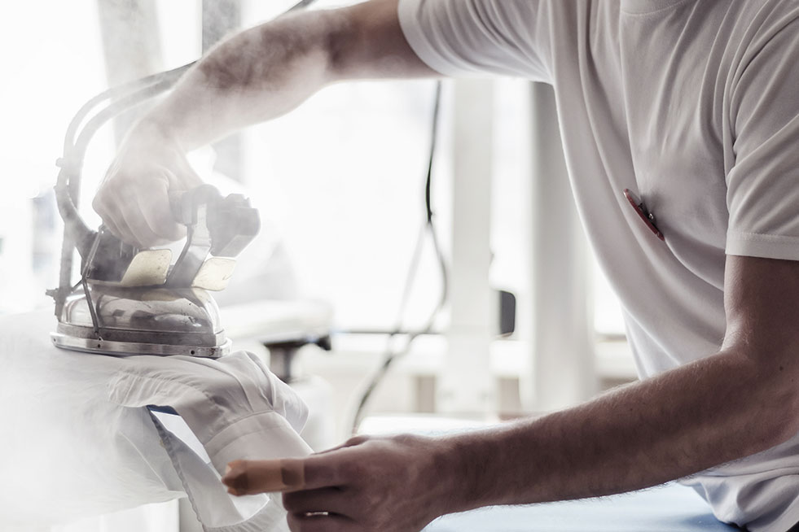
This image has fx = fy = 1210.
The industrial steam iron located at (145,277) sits 131.1 cm from the camera.
